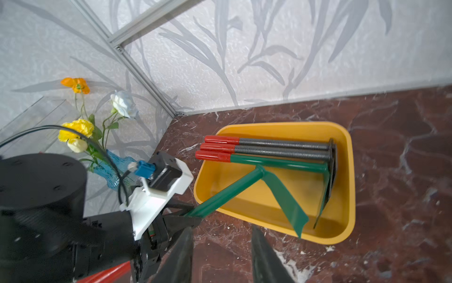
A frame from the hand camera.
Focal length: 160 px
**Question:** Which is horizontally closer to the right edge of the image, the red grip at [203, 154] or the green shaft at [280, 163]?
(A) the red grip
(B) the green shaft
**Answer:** (B)

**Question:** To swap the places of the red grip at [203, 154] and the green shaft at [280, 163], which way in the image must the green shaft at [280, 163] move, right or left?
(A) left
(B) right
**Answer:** (A)

